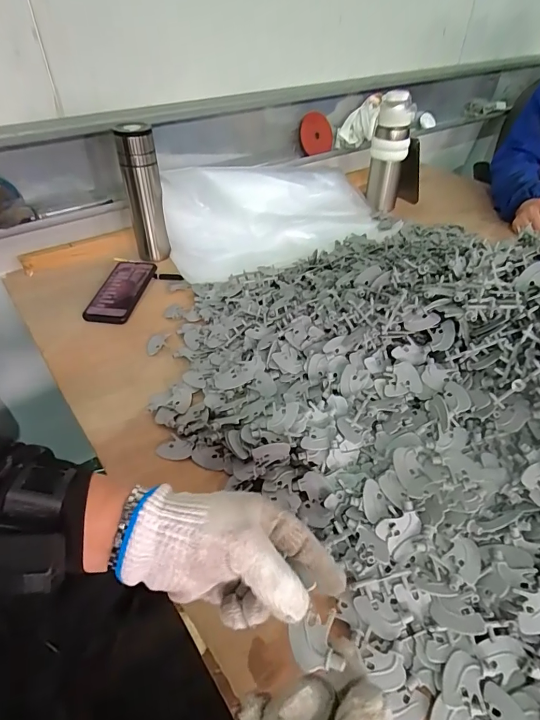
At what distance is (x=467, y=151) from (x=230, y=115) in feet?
3.679

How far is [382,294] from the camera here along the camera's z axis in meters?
0.578

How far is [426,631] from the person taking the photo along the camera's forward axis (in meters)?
0.354

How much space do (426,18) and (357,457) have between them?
1404 mm

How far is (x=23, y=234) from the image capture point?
0.739 metres

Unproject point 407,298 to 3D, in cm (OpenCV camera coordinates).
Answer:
(17.9, -8.1, 54.2)

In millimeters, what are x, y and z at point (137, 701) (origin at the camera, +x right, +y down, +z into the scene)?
(-191, 493, 598)

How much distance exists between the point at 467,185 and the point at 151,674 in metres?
1.395

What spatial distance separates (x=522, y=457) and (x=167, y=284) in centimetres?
60.2

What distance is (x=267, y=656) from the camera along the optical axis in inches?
13.77

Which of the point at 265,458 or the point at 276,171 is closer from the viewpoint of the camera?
the point at 265,458

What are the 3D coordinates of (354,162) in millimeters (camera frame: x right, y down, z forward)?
(256, -600, 1260)

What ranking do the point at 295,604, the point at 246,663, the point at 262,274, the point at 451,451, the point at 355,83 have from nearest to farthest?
the point at 295,604, the point at 246,663, the point at 451,451, the point at 262,274, the point at 355,83

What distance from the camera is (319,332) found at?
0.584 m

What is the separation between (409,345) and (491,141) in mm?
1492

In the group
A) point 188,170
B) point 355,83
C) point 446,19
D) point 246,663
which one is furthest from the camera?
point 446,19

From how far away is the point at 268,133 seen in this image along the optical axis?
1118 millimetres

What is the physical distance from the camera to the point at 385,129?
0.952 m

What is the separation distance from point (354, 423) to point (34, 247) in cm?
67.4

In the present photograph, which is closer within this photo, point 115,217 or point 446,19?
point 115,217

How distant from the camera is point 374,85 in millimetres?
1078

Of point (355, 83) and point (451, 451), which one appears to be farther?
point (355, 83)

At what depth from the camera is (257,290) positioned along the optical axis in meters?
0.706
